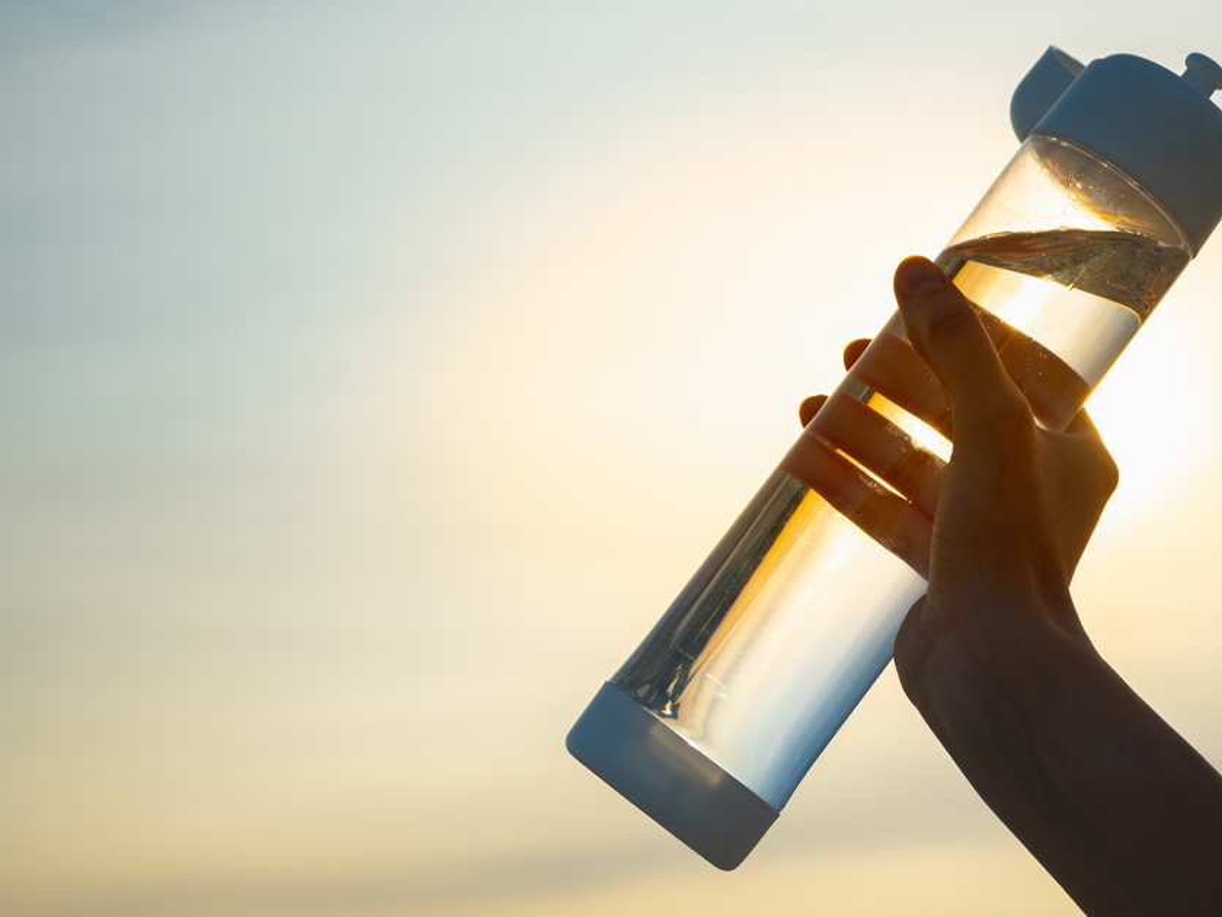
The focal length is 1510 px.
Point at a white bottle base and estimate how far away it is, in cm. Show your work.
Location: (668, 779)
Opposite edges: (584, 713), (754, 844)
Apparent size = √((754 − 584)² + (844 − 713)²) = 215 px
Physical size ≈ 6.1 cm
Distance = focal length × physical size ÷ apparent size = 1510 × 6.1 ÷ 215 = 42.8 cm
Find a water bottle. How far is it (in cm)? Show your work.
Location: (819, 543)
Opposite edges: (645, 810), (1203, 61)
Apparent size = √((1203 − 645)² + (810 − 61)²) = 934 px
Physical size ≈ 28.8 cm
Distance = focal length × physical size ÷ apparent size = 1510 × 28.8 ÷ 934 = 46.6 cm
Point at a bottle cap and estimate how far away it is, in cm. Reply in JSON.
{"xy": [1144, 128], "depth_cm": 44.3}
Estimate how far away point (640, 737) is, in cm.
43.1
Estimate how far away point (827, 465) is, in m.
0.445
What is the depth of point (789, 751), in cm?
45.9
